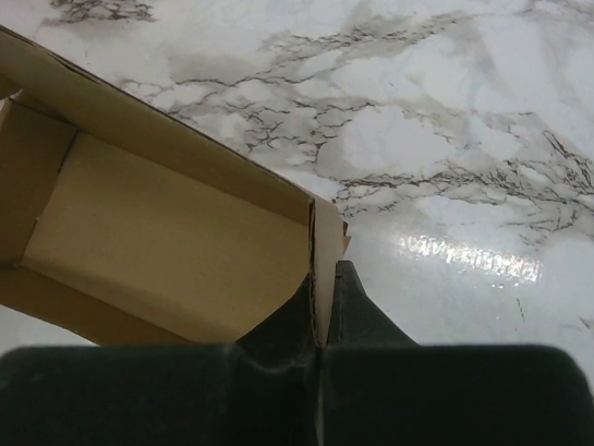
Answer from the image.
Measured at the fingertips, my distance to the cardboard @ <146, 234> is fifteen centimetres.
